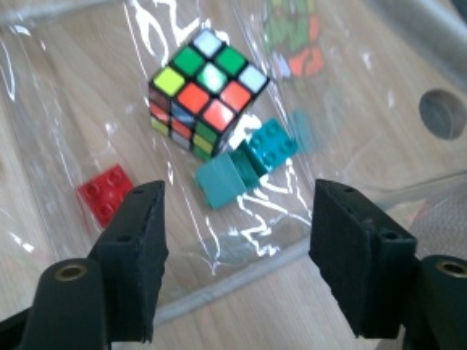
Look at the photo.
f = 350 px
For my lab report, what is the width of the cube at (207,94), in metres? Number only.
0.055
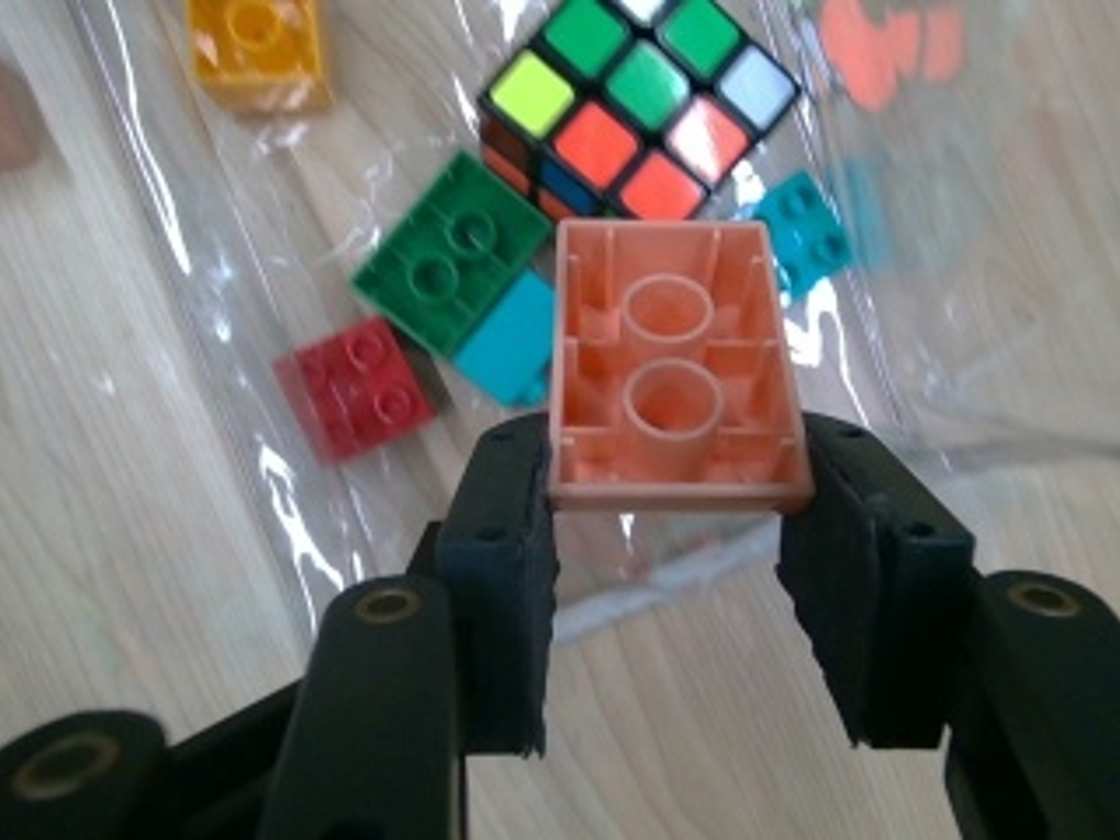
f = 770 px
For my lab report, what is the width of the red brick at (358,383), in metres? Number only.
0.033
